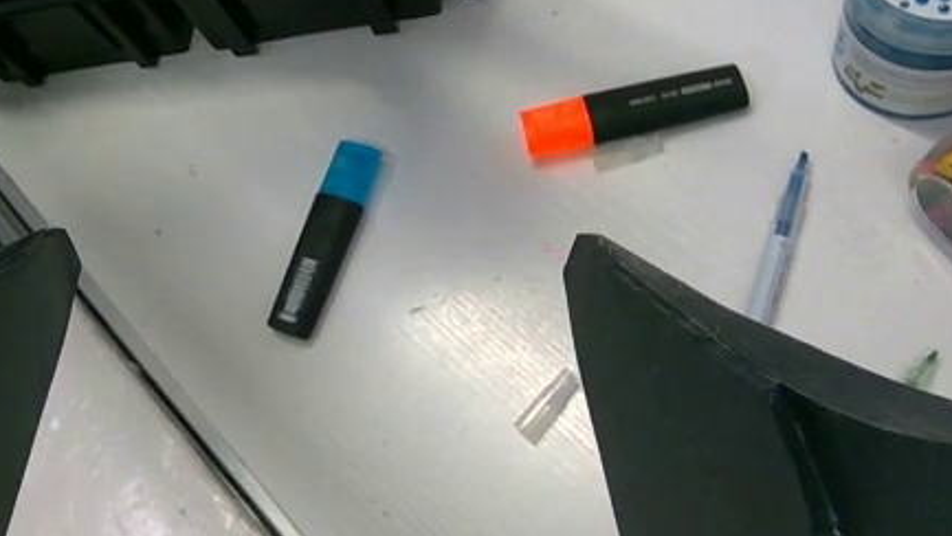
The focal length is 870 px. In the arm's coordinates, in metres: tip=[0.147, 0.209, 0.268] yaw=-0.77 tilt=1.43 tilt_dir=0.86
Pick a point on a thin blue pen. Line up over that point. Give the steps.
Thin blue pen: at (777, 238)
Where the gripper would land: (558, 496)
Gap right in the image: about 0.104 m
Gap up in the image: about 0.097 m
Image right, in the arm's axes = (cos(yaw), sin(yaw)) = (cos(-0.77), sin(-0.77)) = (0.718, -0.696)
Image up, in the arm's axes = (-sin(yaw), cos(yaw)) = (0.696, 0.718)
Move = gap right * image right + gap up * image up = 0.104 * (0.718, -0.696) + 0.097 * (0.696, 0.718) = (0.142, -0.003) m
Target = tip + move = (0.147, 0.209) + (0.142, -0.003) = (0.289, 0.206) m
Length of the move = sqrt(0.142^2 + (-0.003)^2) = 0.142 m
Lined up before the move (within 0.02 m)? 0.142 >= 0.02, so no
